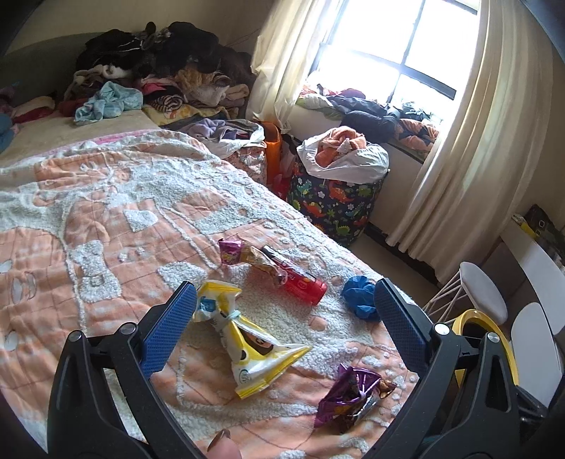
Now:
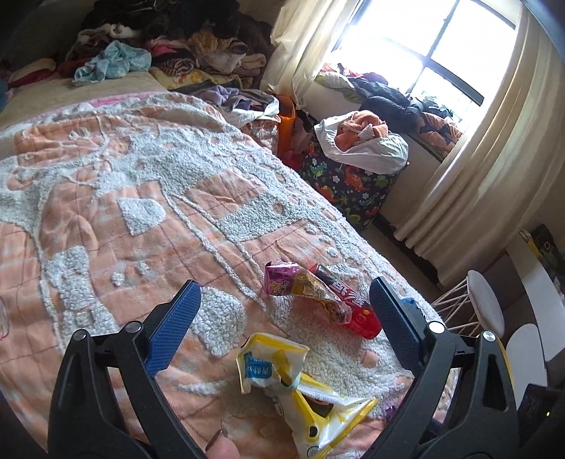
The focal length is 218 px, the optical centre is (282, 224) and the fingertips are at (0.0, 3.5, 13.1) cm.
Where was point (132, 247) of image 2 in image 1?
[133, 239]
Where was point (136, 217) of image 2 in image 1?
[136, 221]
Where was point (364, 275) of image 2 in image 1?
[315, 258]
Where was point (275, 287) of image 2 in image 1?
[227, 258]
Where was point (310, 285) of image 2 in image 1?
[252, 255]
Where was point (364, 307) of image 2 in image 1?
[304, 276]
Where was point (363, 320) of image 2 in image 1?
[304, 285]
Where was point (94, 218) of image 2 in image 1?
[107, 222]
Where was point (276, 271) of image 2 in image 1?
[226, 245]
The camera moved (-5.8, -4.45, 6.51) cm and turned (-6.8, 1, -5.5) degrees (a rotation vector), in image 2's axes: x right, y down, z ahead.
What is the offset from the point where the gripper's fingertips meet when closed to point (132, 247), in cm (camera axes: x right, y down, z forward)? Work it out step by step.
Same point in image 1: (133, 239)
Lens distortion: too large to triangulate
Depth ~ 15.0 cm
Right of the camera ~ -12.5 cm
Down from the camera ~ 1.9 cm
Offset = (right, down, depth) - fingertips = (-12.5, 1.9, 15.0) - (0.0, 3.5, 13.1) = (-12.5, -1.6, 1.9) cm
Between the fingers? no
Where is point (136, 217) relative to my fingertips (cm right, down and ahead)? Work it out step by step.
Same point in image 1: (136, 221)
Lens distortion: too large to triangulate
Depth ~ 17.1 cm
Right of the camera ~ -13.7 cm
Down from the camera ~ -0.7 cm
Offset = (right, down, depth) - fingertips = (-13.7, -0.7, 17.1) - (0.0, 3.5, 13.1) = (-13.7, -4.2, 4.0) cm
Between the fingers? no
